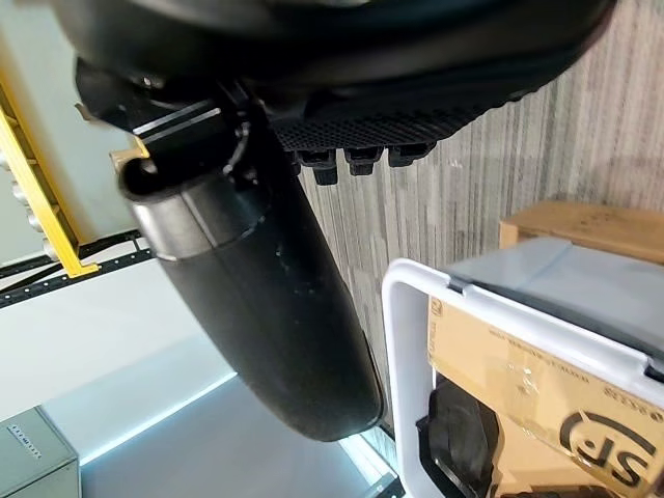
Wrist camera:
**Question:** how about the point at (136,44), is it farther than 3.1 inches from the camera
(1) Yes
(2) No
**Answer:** 2

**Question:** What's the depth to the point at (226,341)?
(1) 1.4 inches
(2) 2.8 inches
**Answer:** 2

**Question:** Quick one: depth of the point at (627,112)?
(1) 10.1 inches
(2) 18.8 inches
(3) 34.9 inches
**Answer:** 2

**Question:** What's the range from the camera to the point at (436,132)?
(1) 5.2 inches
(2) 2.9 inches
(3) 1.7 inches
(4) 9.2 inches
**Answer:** 2

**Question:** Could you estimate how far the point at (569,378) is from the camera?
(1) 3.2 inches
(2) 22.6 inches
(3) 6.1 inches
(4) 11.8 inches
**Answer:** 4

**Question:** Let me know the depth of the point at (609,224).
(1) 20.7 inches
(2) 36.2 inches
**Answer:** 1

